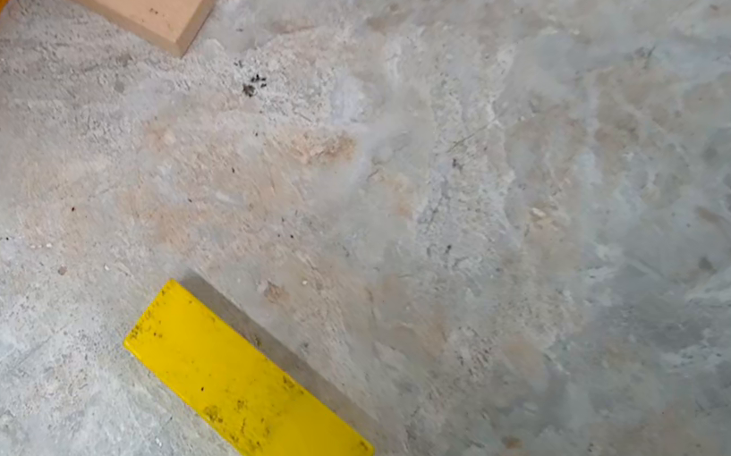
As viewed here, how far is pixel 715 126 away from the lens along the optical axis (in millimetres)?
281

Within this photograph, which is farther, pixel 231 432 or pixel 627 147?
pixel 627 147

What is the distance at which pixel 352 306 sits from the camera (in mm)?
245

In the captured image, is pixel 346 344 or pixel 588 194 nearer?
pixel 346 344

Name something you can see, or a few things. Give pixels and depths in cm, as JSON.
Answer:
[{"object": "yellow block", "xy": [245, 401], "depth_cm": 21.7}]

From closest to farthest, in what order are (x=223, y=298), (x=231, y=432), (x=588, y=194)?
(x=231, y=432), (x=223, y=298), (x=588, y=194)

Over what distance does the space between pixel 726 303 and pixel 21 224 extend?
0.271 meters

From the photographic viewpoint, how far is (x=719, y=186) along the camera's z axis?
0.275 metres

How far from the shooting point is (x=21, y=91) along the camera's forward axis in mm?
249

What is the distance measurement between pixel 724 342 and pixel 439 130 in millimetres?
116

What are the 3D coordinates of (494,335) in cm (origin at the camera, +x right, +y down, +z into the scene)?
(4.2, 3.6, 25.0)

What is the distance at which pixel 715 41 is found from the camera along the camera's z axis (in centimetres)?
29.1

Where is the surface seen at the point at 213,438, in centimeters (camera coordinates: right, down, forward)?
(-5.8, 7.4, 22.7)

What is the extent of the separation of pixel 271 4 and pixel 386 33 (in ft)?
0.177

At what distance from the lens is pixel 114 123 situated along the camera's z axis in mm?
251

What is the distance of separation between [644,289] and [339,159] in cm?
11.7

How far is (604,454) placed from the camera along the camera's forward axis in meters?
0.245

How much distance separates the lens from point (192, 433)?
0.226 m
